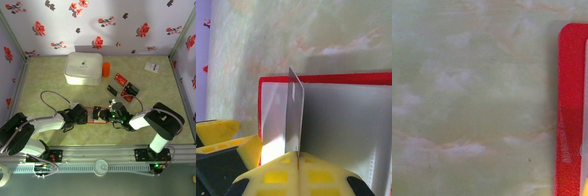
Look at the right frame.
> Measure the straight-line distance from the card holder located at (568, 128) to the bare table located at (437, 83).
About 0.061m.
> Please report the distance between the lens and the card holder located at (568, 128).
About 0.100m.
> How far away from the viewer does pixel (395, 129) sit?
About 0.094m.
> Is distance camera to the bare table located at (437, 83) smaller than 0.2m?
Yes.
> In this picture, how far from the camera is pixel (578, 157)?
About 0.099m.
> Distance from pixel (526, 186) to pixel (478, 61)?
About 0.059m.
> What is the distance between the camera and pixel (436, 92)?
About 0.097m.
